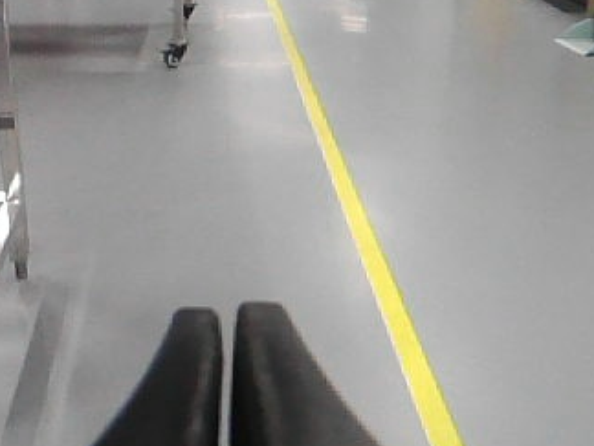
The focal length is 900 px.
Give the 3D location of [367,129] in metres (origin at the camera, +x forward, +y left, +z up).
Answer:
(2.984, -0.232, 0.308)

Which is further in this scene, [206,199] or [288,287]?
[206,199]

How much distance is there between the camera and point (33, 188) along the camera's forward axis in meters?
2.461

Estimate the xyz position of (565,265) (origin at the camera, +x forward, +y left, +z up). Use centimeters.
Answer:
(218.3, -62.0, -9.4)

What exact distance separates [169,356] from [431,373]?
5.585 ft

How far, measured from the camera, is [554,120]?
3122mm

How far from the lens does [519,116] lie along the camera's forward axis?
3.152 m

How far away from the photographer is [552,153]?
9.334 ft

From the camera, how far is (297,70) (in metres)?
3.570

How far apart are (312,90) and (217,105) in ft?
1.304

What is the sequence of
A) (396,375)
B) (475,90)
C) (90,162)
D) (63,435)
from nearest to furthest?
(63,435) → (396,375) → (90,162) → (475,90)

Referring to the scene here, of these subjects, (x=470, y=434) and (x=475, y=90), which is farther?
(x=475, y=90)

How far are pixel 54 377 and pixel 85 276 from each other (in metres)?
0.376

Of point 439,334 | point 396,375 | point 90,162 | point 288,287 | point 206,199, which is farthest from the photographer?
point 90,162

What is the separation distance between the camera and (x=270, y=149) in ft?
9.168

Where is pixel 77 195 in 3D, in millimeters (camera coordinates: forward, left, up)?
(2422, 592, 73)

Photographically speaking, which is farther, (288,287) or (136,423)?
(288,287)

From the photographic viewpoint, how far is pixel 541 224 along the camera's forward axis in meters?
2.380

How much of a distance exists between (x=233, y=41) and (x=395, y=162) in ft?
4.902

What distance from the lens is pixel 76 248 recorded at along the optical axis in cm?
215.5

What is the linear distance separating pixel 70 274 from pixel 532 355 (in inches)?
39.24

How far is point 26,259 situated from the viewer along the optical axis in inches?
78.82

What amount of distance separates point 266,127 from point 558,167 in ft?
2.976
